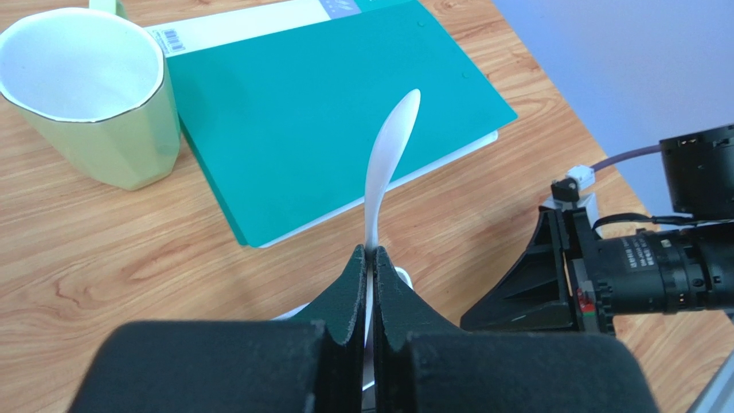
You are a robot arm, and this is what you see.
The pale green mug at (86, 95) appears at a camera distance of 26cm.
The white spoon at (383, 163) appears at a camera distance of 13cm.
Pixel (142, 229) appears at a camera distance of 29cm.
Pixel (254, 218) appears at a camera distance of 30cm.
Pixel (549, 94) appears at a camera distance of 51cm.
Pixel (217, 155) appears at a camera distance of 32cm.
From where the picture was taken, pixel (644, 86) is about 46cm away.
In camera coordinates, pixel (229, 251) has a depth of 31cm.
